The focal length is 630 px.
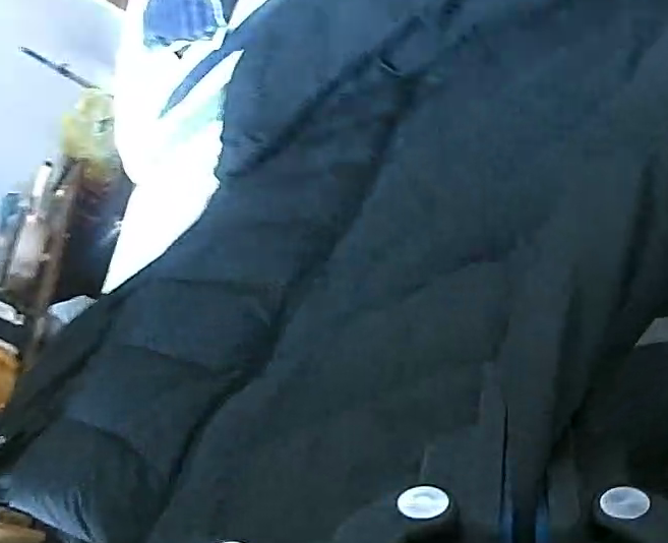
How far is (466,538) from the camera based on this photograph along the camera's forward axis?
81 millimetres

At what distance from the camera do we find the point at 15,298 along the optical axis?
1.777 meters

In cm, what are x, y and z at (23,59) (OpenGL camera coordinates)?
(-140.4, 83.8, -237.4)

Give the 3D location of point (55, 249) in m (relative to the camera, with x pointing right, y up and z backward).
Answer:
(-0.897, 0.046, -1.852)

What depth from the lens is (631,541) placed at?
2.74 inches

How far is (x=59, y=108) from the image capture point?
96.04 inches

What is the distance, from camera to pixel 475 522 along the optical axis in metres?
0.084

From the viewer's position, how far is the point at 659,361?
261mm

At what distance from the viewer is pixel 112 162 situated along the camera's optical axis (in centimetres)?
197.3

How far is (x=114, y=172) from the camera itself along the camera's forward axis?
1.995 metres

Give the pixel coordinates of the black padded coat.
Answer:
(462, 149)

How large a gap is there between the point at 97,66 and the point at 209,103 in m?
2.002
